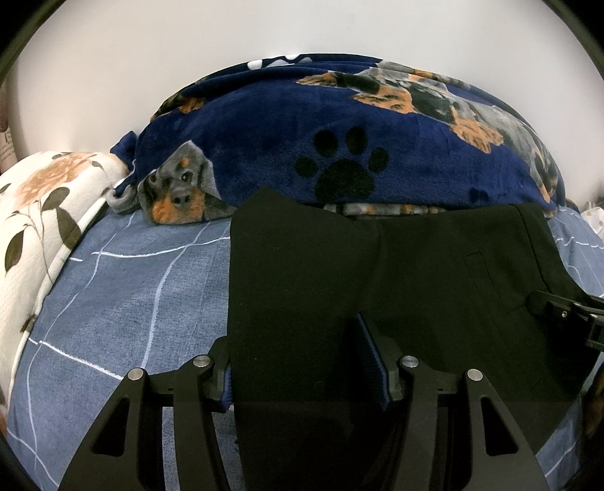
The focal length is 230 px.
**Question:** The spot at pixel (x=290, y=271) is how far from the camera?
A. 12.3cm
B. 3.9cm
C. 6.9cm
**Answer:** A.

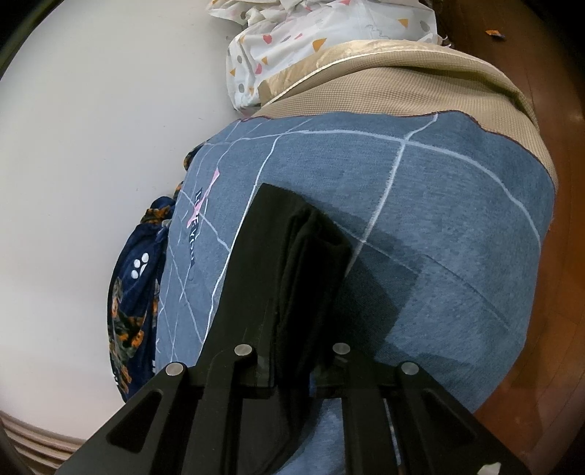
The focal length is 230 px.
**Question:** The spot at pixel (x=224, y=265) is how far from the camera?
A. 21.5cm
B. 42.0cm
**Answer:** A.

